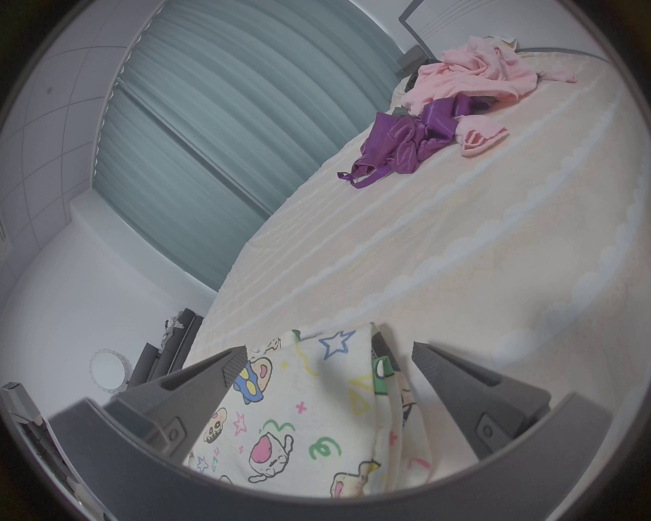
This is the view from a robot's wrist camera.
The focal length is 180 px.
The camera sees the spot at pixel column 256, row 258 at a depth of 65.1 cm.
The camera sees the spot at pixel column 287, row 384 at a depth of 10.4 cm.
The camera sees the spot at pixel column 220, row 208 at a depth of 146.4 cm.
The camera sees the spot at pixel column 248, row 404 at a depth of 11.9 cm.
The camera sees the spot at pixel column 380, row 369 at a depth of 8.8 cm.
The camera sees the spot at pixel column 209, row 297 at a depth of 211.4 cm.
